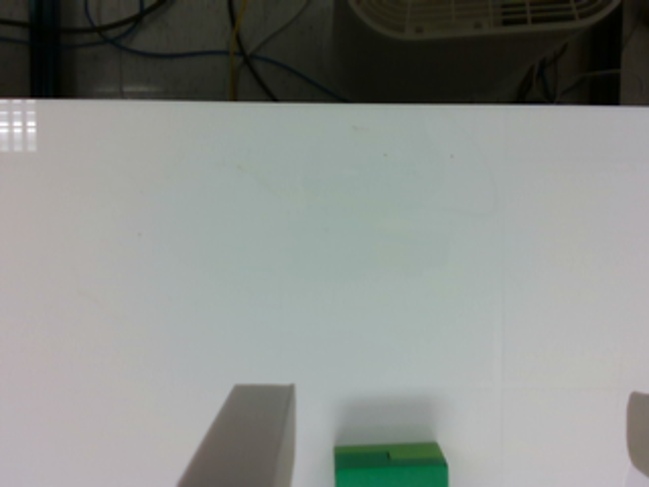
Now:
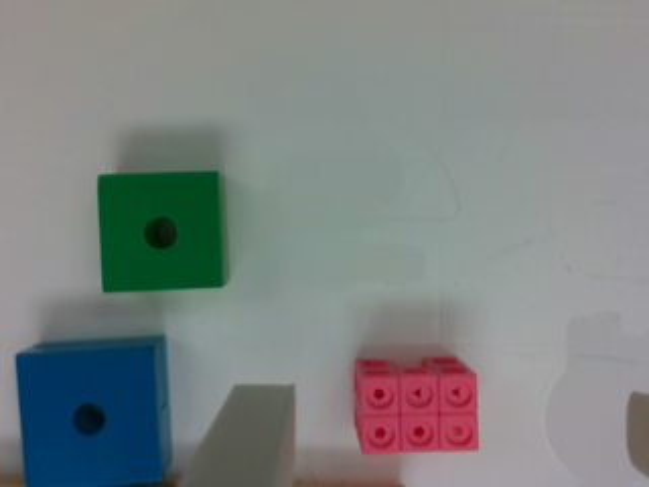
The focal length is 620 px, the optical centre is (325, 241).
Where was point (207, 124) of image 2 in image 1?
[422, 395]
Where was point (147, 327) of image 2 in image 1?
out of view
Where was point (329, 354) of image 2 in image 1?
out of view
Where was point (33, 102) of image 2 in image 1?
[260, 378]
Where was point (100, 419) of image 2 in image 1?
out of view
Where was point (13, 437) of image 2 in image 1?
out of view
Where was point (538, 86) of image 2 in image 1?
out of view
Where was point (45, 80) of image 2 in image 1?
[271, 357]
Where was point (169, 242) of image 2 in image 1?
out of view
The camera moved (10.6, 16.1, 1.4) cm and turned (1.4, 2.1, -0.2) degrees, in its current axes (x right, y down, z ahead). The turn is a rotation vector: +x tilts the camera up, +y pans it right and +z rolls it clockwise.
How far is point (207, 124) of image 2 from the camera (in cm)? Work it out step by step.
Same point in image 1: (422, 395)
Lens distortion: small
Corrected for the turn = (422, 395) rotated by (-1.4, -2.1, 0.2) degrees = (399, 411)
Shift in y = 411 - 124 = 287 px
Pixels from centre = 411 - 241 = 170 px
Depth = (focal length × move down - pixels from centre × move ahead) / shift = (620 × 16.1 - 170 × 1.4) / 287 = (9982 - 238) / 287 = 9744 / 287 = 34.0 cm
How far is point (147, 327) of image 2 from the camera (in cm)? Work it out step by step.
Same point in image 1: out of view, so can't triangulate
Depth ≈ 34.6 cm
